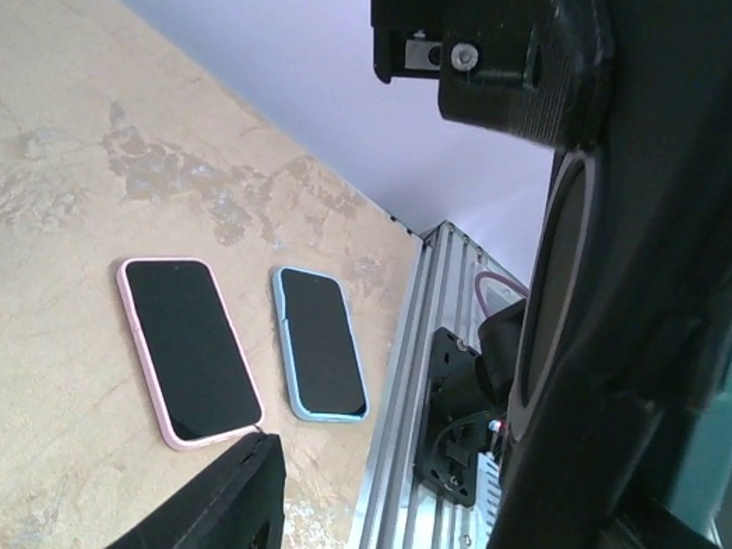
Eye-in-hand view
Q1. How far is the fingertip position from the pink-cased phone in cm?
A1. 31.3 cm.

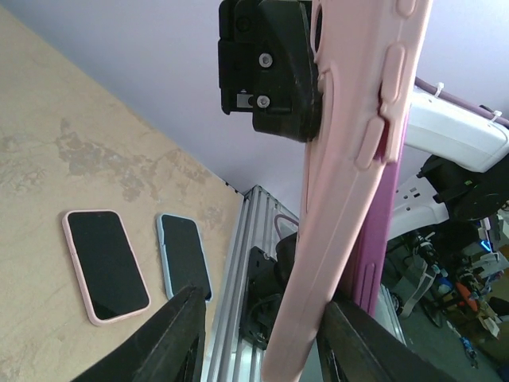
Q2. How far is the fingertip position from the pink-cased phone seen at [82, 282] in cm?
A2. 33.4 cm.

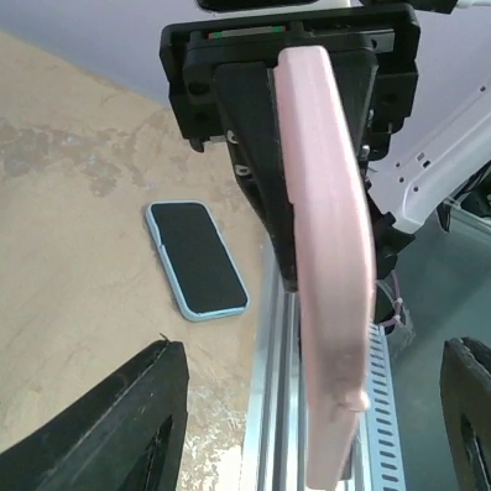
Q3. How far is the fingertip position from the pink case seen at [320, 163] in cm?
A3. 4.0 cm.

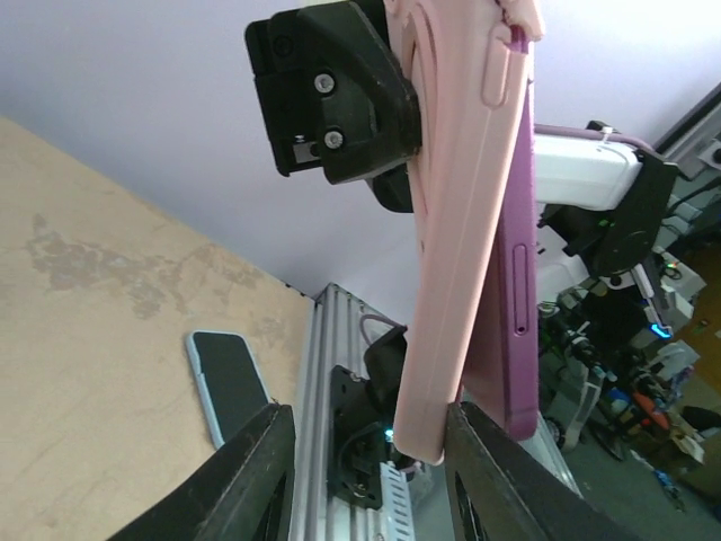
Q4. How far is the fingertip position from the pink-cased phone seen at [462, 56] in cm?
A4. 7.5 cm.

